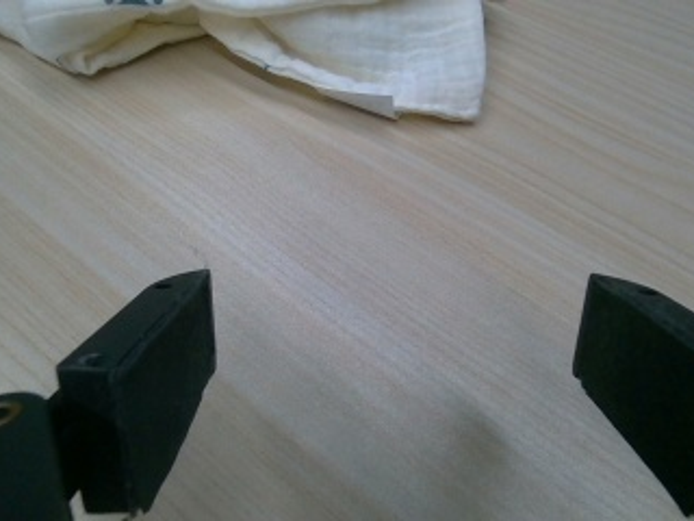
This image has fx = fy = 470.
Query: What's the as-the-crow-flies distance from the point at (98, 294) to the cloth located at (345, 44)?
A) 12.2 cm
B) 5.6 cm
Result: A)
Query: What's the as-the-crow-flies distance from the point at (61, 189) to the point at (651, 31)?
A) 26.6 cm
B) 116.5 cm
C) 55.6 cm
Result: A)
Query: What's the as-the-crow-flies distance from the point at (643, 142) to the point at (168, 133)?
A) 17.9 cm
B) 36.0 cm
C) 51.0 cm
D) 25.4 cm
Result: A)
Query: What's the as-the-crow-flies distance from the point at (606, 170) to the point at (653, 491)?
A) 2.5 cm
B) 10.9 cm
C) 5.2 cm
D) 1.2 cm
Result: B)
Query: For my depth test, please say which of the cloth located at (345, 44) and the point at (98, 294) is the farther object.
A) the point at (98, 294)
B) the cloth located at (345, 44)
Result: B)
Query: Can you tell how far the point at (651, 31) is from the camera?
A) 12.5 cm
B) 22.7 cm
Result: B)
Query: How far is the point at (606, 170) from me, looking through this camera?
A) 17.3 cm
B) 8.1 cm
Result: A)
